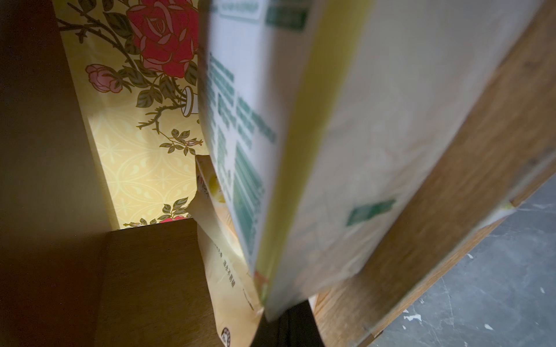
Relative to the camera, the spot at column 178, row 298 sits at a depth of 0.23 meters.
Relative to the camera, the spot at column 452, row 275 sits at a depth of 0.20 meters.
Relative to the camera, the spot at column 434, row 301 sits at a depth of 0.22 meters.
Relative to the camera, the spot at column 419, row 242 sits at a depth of 0.07 meters.
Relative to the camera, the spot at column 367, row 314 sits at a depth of 0.09 meters.
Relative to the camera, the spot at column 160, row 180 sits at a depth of 0.53 meters.
